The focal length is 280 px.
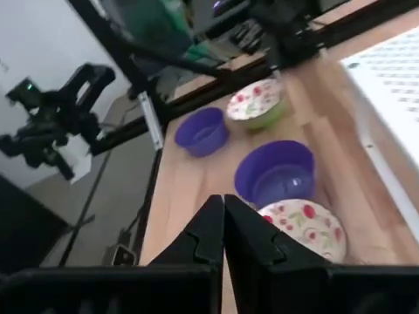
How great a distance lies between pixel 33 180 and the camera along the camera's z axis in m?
3.099

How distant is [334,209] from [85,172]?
2.876 metres

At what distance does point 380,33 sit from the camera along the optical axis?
0.593 metres

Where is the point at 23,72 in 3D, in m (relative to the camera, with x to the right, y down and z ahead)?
(-1.792, -0.813, 2.642)

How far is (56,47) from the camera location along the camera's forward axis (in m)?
2.715

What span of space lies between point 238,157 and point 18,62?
2913mm

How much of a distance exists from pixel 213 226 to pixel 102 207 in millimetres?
2348

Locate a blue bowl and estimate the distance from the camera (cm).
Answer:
(275,172), 45.6 cm

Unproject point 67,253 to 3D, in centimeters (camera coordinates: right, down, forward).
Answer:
(-104.1, 71.4, 202.3)

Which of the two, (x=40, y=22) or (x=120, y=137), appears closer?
(x=120, y=137)

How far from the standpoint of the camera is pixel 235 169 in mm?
524

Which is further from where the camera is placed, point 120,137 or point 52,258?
point 52,258

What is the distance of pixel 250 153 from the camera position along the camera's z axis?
0.459 meters

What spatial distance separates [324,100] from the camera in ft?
1.754

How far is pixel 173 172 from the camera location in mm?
609

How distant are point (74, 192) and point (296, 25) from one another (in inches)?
102.84

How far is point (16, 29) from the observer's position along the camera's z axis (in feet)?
8.185

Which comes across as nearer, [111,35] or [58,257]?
[111,35]

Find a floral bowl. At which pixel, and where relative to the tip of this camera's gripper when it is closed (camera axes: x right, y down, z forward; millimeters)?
(303,224), offset (110, 64, 245)
